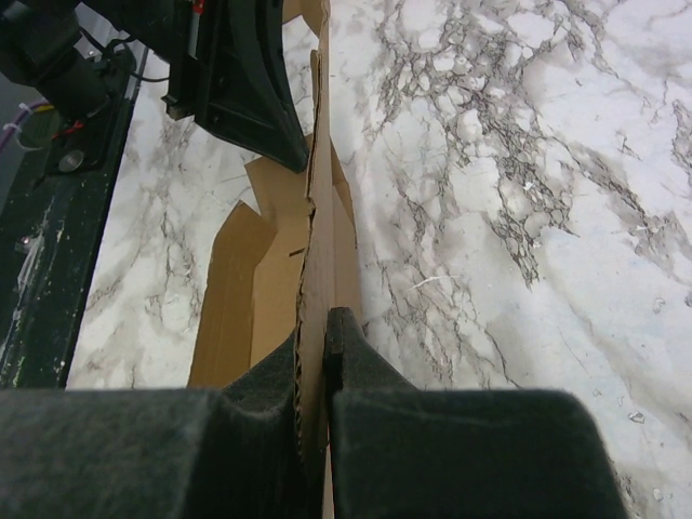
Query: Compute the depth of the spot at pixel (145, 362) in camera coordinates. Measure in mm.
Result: 343
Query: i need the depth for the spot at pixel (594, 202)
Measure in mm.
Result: 331
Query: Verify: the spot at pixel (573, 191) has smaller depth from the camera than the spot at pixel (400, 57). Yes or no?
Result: Yes
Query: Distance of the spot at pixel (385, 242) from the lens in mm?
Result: 351
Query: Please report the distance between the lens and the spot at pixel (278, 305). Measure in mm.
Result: 323
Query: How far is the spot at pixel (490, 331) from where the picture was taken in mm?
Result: 301
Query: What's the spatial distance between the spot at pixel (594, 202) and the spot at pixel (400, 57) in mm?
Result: 250
